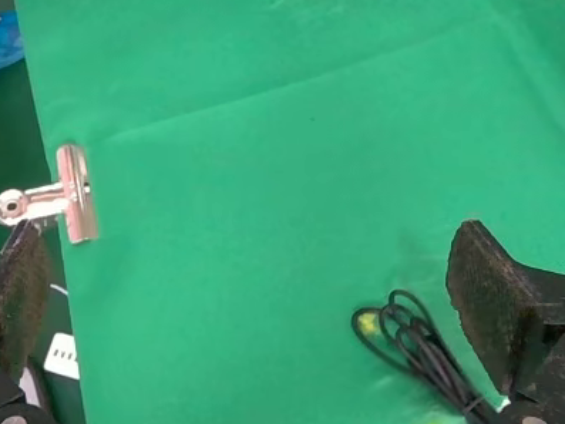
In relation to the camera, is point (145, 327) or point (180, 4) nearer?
point (145, 327)

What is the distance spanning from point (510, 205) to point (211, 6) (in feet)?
0.84

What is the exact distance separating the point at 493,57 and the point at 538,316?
362 mm

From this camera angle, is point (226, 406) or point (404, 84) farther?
point (404, 84)

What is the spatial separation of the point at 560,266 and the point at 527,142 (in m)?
0.08

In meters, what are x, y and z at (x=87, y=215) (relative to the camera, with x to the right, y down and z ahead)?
(-0.128, 0.002, 0.396)

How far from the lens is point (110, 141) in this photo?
42.6 cm

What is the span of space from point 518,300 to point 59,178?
0.35 m

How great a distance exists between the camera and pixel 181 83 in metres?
0.44

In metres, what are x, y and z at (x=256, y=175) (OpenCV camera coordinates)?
(-0.018, -0.024, 0.412)

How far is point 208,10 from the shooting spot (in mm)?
468

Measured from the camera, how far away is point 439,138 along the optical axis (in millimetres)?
418

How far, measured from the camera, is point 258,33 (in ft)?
1.50

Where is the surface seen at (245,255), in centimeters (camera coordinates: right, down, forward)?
(-2.4, 2.7, 39.1)

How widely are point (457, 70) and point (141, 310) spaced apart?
10.47 inches

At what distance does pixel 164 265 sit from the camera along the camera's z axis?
1.279 feet

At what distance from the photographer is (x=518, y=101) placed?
1.401ft

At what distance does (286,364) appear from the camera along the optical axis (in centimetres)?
36.5

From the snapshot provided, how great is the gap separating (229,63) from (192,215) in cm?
12.1

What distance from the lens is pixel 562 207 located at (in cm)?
39.8
